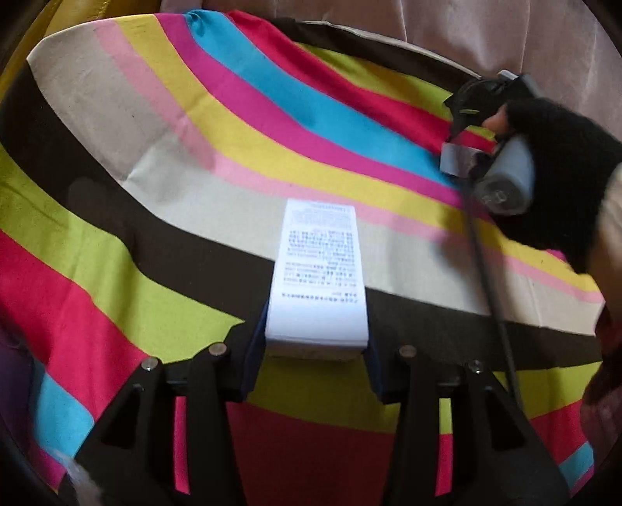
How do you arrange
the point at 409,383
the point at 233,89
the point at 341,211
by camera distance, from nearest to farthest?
the point at 409,383 < the point at 341,211 < the point at 233,89

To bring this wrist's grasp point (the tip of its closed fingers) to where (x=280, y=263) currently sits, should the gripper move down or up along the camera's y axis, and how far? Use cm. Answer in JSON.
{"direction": "up", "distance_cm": 2.6}

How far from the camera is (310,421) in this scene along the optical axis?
0.093m

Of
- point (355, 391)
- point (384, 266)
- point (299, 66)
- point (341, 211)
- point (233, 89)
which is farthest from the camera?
point (299, 66)

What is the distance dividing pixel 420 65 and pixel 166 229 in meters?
0.342

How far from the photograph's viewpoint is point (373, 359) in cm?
8.0

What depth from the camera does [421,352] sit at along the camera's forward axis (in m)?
0.074

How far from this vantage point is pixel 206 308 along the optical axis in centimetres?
12.2

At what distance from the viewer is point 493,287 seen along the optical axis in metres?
0.164

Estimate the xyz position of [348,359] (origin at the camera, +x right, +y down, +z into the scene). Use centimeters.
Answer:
(1.7, 5.6, 10.6)

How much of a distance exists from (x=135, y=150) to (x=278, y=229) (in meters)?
0.130

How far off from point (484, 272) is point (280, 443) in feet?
0.669

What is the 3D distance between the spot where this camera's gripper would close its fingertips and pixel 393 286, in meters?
0.057

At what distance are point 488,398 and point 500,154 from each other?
0.118 metres

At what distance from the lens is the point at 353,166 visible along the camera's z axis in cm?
23.8

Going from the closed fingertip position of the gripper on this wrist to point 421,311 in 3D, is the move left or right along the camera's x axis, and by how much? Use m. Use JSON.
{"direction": "right", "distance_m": 0.070}

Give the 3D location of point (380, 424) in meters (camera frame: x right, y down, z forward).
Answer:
(0.034, 0.092, 0.094)

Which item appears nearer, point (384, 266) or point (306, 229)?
point (306, 229)

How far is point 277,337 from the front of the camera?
8.8 centimetres

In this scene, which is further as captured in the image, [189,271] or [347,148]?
[347,148]

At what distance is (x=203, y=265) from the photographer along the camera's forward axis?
0.456 ft

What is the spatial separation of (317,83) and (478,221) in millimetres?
254

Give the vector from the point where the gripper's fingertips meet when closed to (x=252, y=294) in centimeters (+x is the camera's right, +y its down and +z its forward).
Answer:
(-3.6, -0.6, 0.3)

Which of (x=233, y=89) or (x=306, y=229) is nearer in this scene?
(x=306, y=229)

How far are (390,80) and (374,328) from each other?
12.12 inches

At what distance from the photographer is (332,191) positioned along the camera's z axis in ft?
0.676

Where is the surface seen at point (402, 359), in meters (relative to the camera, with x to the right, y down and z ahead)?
(0.030, 0.040, 0.072)
